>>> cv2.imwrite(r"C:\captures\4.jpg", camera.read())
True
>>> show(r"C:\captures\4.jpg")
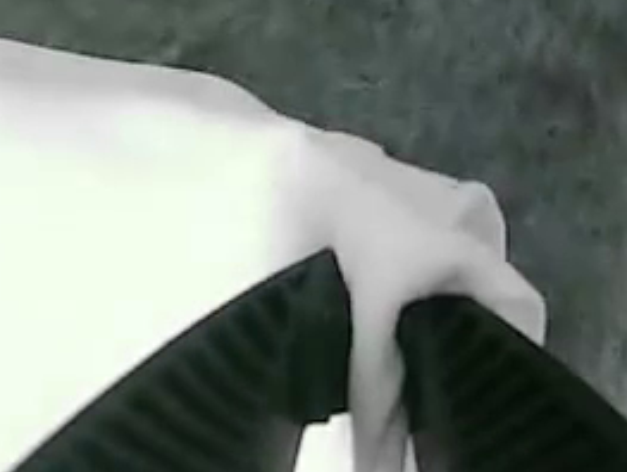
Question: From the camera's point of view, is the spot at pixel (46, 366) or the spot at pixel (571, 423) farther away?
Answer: spot at pixel (46, 366)

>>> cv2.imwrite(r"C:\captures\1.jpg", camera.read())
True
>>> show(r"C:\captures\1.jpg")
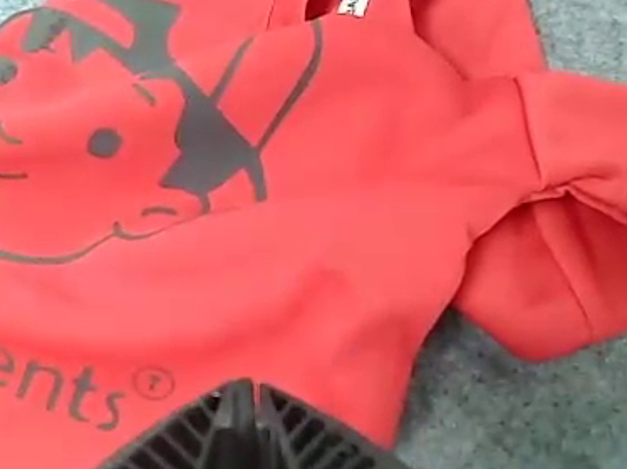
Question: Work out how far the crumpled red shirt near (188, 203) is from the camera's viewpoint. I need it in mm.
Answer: 208

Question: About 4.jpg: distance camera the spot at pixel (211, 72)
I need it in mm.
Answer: 175

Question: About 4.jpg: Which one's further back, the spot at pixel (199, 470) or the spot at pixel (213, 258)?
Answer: spot at pixel (213, 258)

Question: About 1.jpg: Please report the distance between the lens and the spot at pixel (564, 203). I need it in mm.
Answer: 210

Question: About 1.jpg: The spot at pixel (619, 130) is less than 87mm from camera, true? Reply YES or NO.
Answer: NO.

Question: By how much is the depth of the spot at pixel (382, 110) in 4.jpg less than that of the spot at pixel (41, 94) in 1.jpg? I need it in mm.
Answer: 27

